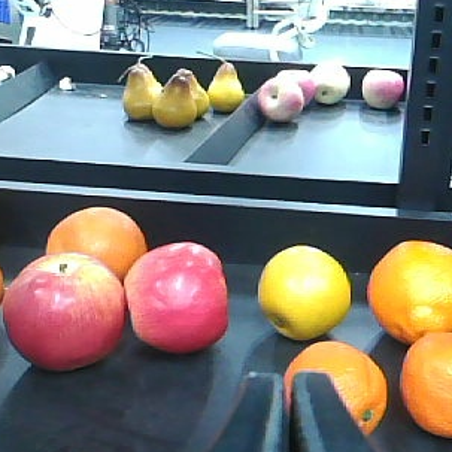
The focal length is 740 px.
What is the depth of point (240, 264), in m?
0.817
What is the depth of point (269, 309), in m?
0.649
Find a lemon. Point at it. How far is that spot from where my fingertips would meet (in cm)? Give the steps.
Where the fingertips would meet: at (292, 430), depth ≈ 12.0 cm
Lemon: at (305, 293), depth ≈ 63.3 cm
Forward = object depth − fingertip depth = 63.3 − 12.0 = 51.3 cm
Right of the fingertips ≈ 1.1 cm
Down from the fingertips ≈ 1.1 cm
Total distance = √(forward² + right² + down²) = √(51.3² + 1.1² + 1.1²) = 51.3 cm
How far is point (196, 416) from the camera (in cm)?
56.5
